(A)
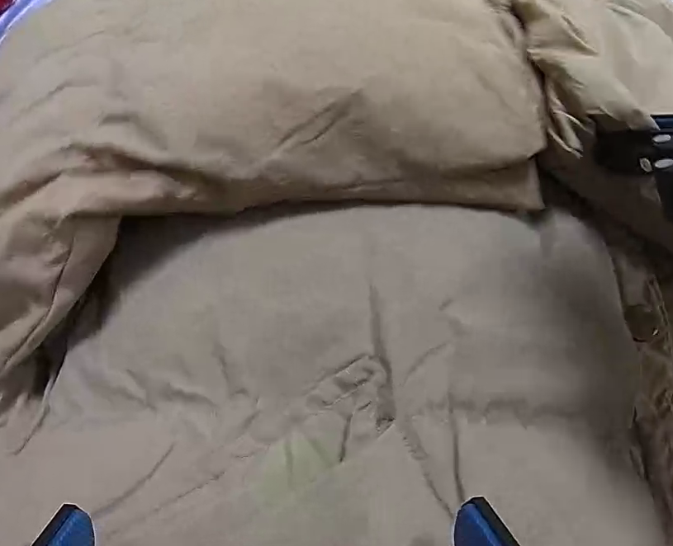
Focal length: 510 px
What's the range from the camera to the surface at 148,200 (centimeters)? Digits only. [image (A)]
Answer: 16.1
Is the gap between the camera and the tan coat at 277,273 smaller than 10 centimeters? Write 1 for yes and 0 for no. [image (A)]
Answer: 0
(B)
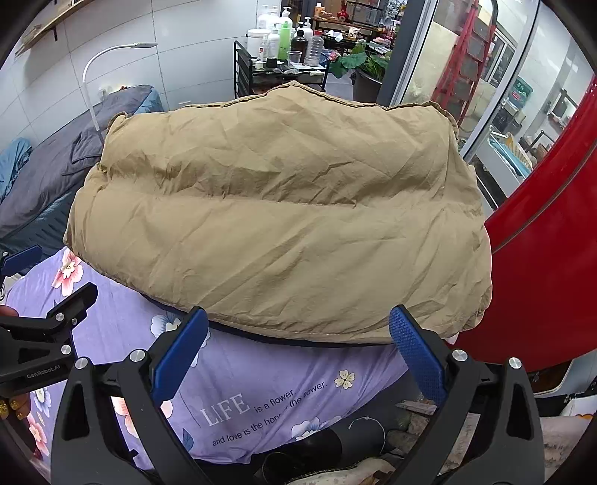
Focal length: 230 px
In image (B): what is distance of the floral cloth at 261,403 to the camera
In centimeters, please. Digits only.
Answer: 33.4
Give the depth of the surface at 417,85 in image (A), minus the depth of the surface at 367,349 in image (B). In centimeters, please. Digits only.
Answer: -19.9
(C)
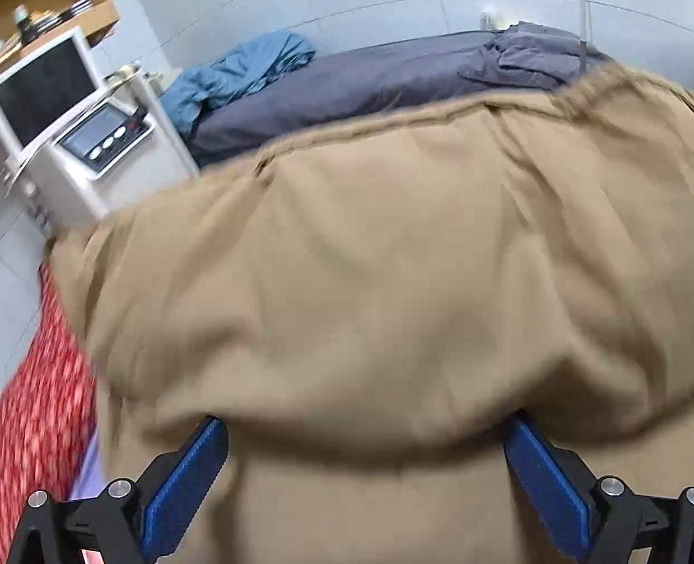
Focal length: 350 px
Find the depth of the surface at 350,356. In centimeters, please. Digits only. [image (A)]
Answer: 16.1
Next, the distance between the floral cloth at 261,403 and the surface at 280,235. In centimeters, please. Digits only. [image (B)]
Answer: 33.7
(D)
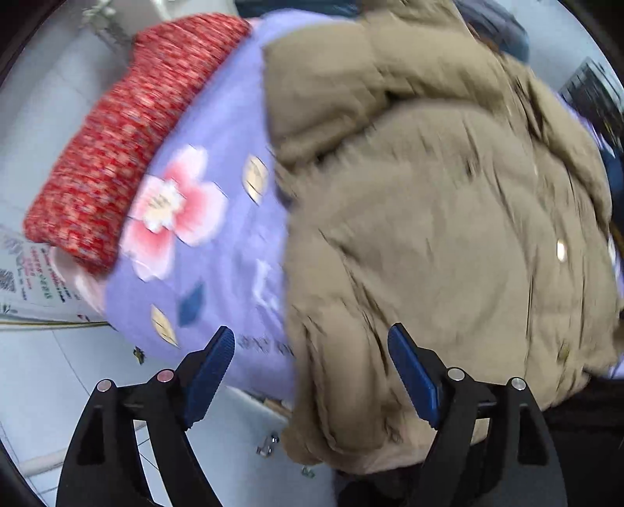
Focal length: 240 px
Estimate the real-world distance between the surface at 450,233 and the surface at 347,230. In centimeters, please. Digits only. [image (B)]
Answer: 10.3
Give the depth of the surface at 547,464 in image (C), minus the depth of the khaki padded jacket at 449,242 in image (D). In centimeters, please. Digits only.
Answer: -7.7
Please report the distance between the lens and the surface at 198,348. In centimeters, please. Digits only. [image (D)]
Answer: 20.8
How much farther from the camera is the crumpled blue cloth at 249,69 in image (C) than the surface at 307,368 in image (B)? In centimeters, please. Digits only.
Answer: 82.3
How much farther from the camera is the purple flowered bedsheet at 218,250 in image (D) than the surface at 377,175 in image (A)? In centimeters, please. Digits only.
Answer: 5.0
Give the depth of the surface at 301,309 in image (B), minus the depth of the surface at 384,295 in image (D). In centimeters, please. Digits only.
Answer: 2.4
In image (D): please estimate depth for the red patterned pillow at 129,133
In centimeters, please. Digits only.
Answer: 18.9
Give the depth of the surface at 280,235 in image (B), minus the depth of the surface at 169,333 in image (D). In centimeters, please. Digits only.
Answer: -3.2
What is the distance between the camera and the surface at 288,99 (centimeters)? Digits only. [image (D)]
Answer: 17.8
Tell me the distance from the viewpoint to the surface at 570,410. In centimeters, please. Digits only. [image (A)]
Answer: 16.2
